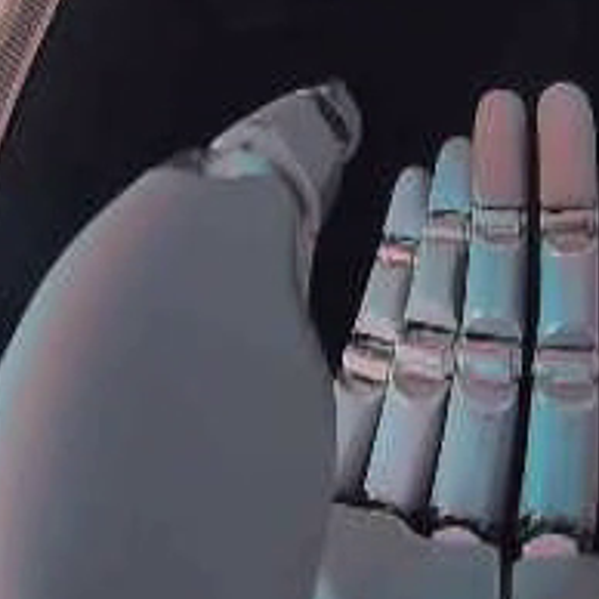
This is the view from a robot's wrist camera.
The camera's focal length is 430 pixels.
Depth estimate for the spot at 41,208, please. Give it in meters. around 0.872 m
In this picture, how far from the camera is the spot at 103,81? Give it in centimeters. around 90.0 cm
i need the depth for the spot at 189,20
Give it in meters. around 0.845 m
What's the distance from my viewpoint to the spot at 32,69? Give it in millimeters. around 1049 mm
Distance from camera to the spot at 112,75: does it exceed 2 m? no
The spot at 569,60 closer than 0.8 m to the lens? yes
